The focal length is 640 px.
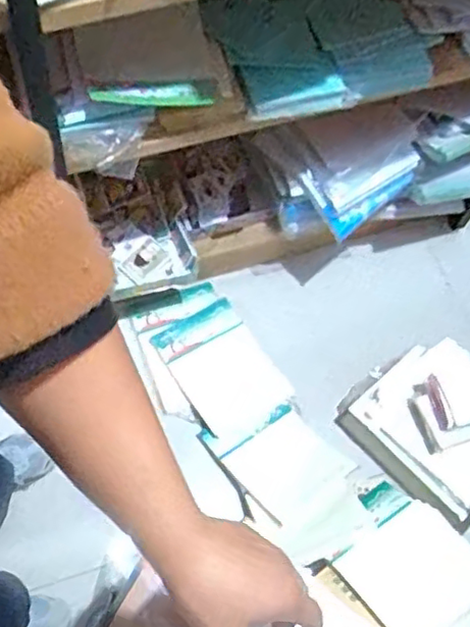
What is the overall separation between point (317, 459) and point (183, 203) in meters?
0.53

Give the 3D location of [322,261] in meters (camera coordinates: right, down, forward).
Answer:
(0.177, -0.096, 1.417)

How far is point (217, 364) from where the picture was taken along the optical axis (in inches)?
51.74

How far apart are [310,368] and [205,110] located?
580 millimetres

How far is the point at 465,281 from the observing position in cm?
143.0

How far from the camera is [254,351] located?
1.33 metres

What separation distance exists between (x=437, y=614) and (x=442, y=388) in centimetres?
38.8

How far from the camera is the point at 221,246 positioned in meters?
1.31

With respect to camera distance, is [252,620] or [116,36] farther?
[116,36]

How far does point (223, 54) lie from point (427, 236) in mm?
692

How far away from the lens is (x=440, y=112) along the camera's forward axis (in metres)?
1.24

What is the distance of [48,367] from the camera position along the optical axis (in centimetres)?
31.0

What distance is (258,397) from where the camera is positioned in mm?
1274

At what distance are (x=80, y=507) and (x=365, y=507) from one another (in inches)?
20.36

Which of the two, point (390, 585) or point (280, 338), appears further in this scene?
point (280, 338)

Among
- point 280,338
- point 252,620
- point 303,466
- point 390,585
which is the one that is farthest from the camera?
point 280,338

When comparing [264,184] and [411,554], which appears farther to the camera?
[264,184]

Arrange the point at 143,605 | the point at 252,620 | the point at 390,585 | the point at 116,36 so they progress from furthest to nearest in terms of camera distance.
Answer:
1. the point at 390,585
2. the point at 116,36
3. the point at 143,605
4. the point at 252,620

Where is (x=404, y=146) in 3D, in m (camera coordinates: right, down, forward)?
(0.291, -0.281, 1.257)

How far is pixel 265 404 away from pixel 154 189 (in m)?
0.46

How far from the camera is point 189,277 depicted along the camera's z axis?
1309 millimetres

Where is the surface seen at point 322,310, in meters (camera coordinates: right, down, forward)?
(0.175, 0.004, 1.380)

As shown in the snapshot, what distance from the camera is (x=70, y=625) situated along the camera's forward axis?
40.56 inches
